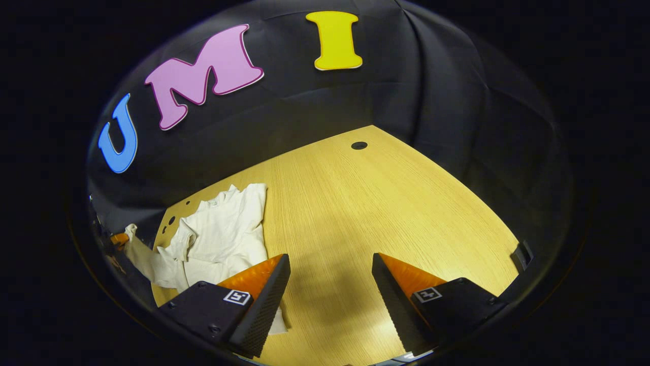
Question: For the spot at pixel 445,250 and the table @ 381,203, which is farther from the camera?
Answer: the table @ 381,203

Question: Please tell me the depth of the garment @ 223,234 as seen from the camera.
Answer: 33.8 cm

Question: distance camera the spot at pixel 408,109
Answer: 53.7 cm

